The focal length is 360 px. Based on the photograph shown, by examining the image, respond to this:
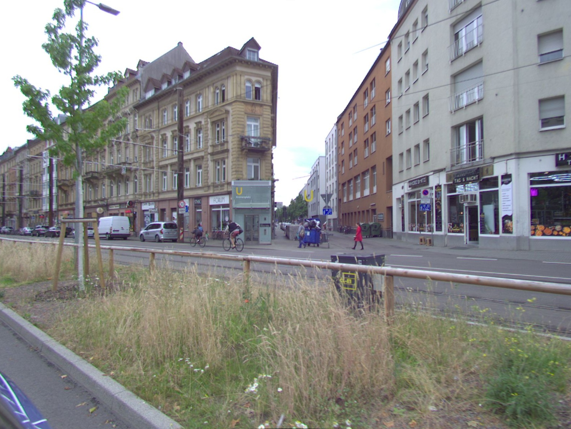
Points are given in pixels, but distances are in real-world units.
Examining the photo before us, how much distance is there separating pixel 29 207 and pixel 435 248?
8677 cm

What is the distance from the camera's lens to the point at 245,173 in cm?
3135

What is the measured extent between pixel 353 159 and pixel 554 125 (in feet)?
92.7

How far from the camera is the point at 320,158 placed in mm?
79045

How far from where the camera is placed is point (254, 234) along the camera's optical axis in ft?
85.0

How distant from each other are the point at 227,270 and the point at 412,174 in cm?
1922

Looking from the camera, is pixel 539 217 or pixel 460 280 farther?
pixel 539 217

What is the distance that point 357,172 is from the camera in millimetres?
43904

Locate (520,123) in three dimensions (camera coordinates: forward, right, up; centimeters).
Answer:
(1662, 1113, 416)

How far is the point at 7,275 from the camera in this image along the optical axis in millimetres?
9751

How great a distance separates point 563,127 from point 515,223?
4.51 m

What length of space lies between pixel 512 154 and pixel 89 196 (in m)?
56.4

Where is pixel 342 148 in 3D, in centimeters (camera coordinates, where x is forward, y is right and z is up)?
(5445, 871, 982)

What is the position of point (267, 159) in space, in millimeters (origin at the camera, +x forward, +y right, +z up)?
(32274, -1629, 4802)

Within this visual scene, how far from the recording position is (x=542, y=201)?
19.5m

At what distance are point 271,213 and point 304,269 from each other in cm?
1451

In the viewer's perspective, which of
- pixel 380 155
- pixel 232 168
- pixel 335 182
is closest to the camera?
pixel 232 168

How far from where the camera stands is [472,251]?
17701 mm

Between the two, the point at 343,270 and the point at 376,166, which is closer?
the point at 343,270

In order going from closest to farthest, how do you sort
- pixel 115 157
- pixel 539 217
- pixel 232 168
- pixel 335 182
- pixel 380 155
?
pixel 539 217, pixel 232 168, pixel 380 155, pixel 115 157, pixel 335 182

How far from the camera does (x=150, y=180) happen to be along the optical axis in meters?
42.2

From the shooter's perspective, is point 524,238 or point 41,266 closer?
point 41,266

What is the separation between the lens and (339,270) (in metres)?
11.0
